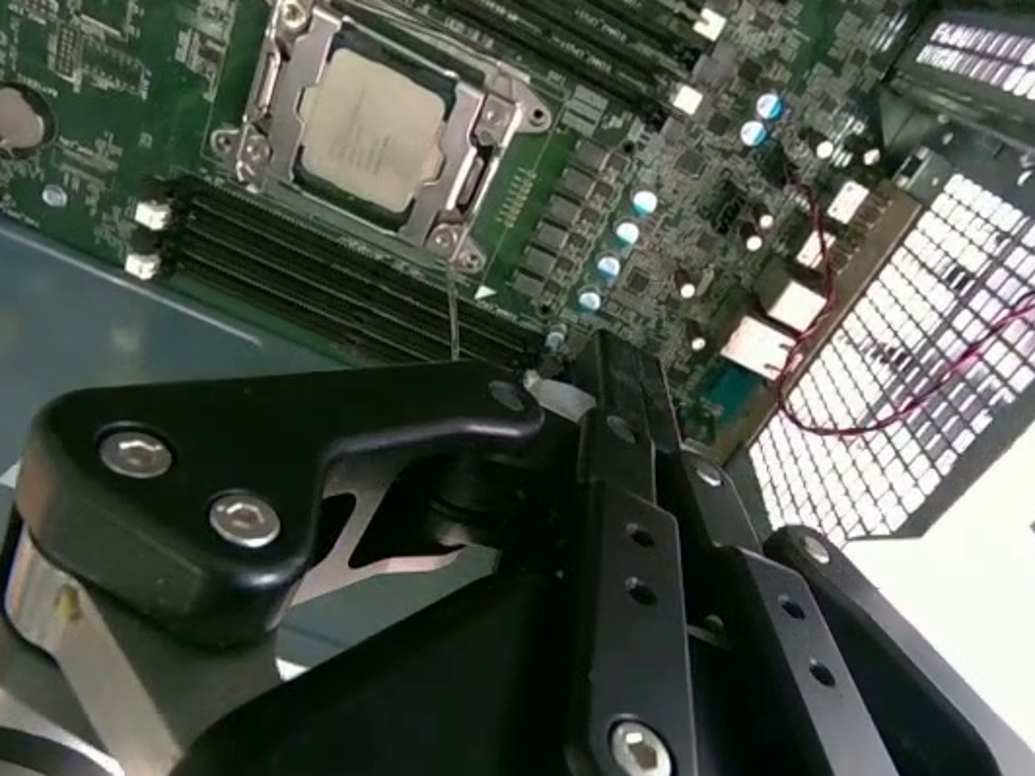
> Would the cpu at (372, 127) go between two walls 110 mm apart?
yes
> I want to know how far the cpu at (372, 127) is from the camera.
253 mm
